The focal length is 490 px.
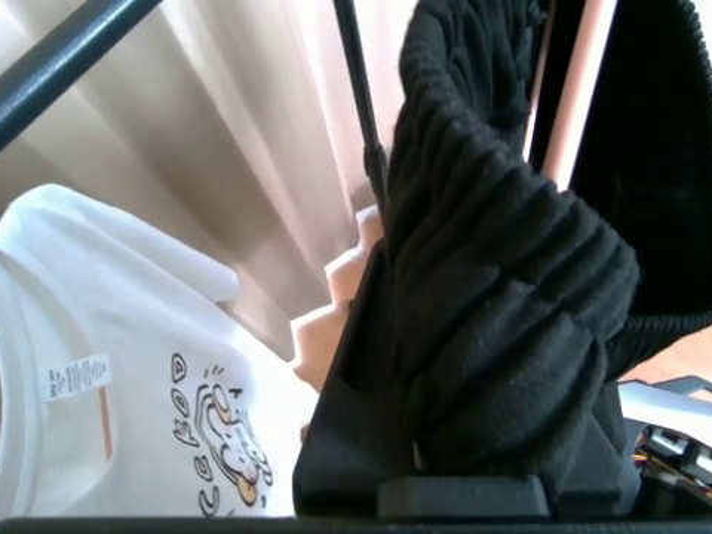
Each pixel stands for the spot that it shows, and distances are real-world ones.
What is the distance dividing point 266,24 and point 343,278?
0.787 meters

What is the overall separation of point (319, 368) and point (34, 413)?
3.181 feet

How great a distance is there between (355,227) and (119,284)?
933mm

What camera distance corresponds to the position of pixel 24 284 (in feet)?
1.176

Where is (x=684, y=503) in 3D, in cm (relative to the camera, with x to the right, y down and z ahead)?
(63.7, 46.0, 87.9)

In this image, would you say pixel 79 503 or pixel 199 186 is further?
pixel 199 186

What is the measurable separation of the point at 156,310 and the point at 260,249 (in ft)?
1.621

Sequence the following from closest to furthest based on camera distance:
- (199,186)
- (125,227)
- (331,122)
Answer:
(125,227), (199,186), (331,122)

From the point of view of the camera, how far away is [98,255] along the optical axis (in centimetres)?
45.8

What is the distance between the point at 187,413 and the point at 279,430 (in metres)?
0.311

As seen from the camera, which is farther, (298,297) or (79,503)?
(298,297)

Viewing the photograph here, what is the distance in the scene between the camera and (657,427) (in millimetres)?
949

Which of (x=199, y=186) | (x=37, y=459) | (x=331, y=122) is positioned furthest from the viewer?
(x=331, y=122)

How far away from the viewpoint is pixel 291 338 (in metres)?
1.303

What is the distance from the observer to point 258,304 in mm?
1092

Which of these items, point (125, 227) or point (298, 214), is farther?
point (298, 214)

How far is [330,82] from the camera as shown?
957 millimetres

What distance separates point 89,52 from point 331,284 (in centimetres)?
118.6

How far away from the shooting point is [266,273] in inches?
42.60

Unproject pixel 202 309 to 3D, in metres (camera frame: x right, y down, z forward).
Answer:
(-0.200, 0.056, 0.650)

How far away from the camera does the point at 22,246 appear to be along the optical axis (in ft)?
1.199

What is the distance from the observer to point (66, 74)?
23.4cm

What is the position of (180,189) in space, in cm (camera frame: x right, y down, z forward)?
(-26.5, -11.9, 75.5)
